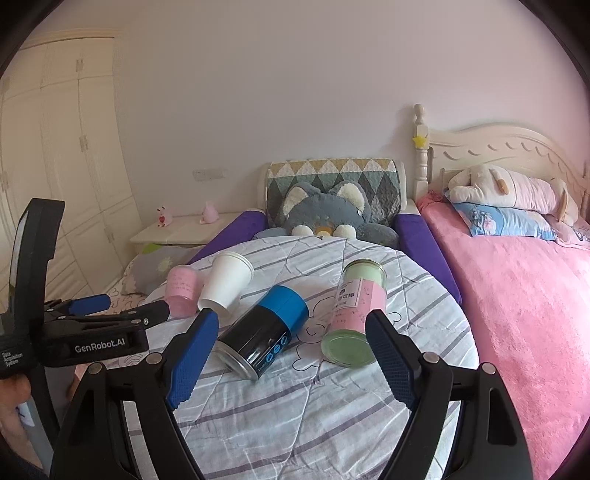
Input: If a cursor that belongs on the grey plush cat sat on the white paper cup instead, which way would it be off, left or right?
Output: left
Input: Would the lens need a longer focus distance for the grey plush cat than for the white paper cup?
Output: yes
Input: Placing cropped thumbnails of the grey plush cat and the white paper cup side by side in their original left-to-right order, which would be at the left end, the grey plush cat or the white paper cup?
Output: the white paper cup
